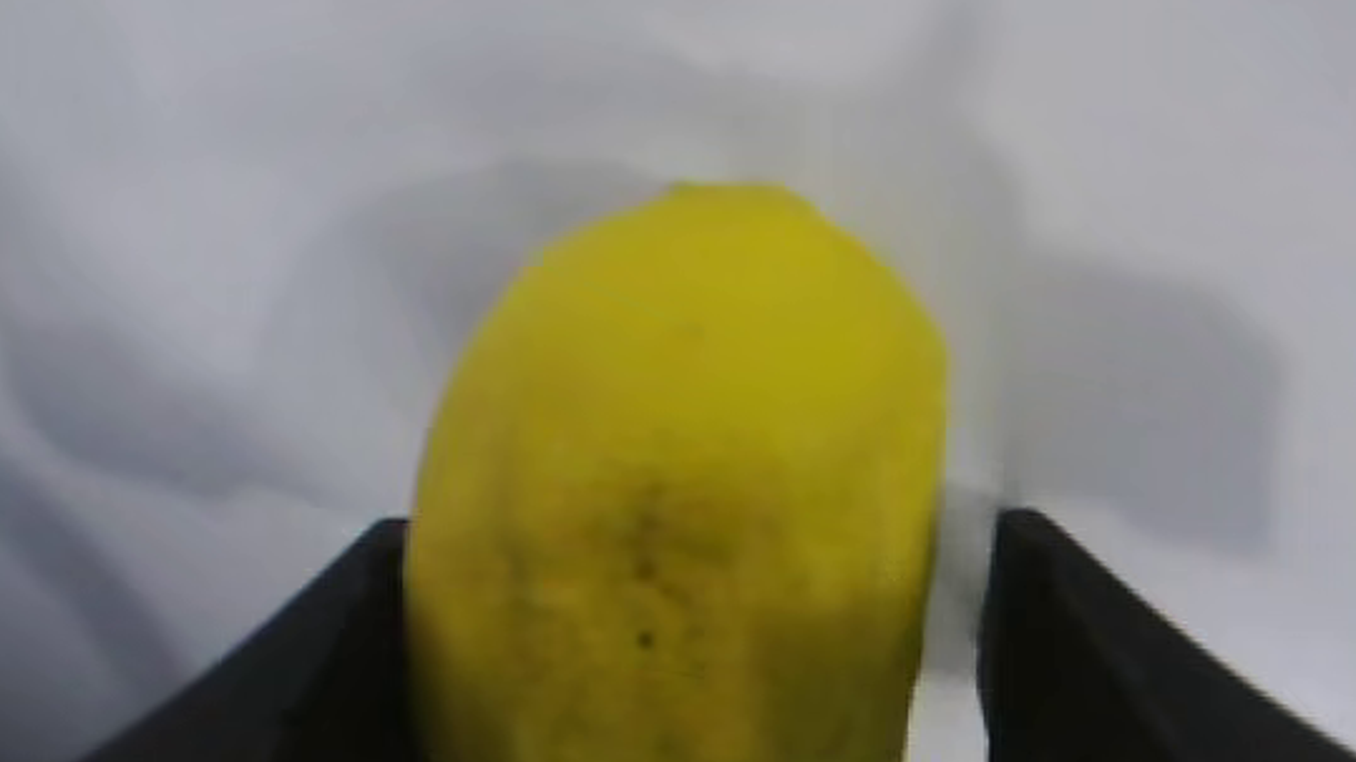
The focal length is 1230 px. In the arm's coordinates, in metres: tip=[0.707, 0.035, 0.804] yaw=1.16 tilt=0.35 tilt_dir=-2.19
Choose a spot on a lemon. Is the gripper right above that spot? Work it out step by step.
Lemon: at (683, 562)
Going straight down, the gripper lands at: (698, 600)
Error right in the image ≈ 0.008 m
Error up in the image ≈ 0.021 m
Image right, in the arm's axes = (cos(yaw), sin(yaw)) = (cos(1.16), sin(1.16)) = (0.399, 0.917)
Image up, in the arm's axes = (-sin(yaw), cos(yaw)) = (-0.917, 0.399)
Move = error right * image right + error up * image up = 0.008 * (0.399, 0.917) + 0.021 * (-0.917, 0.399) = (-0.016, 0.016) m
Target = tip + move = (0.707, 0.035) + (-0.016, 0.016) = (0.691, 0.051) m
Distance to move = sqrt((-0.016)^2 + 0.016^2) = 0.023 m
Lined up (within 0.02 m)? 0.023 >= 0.02, so no
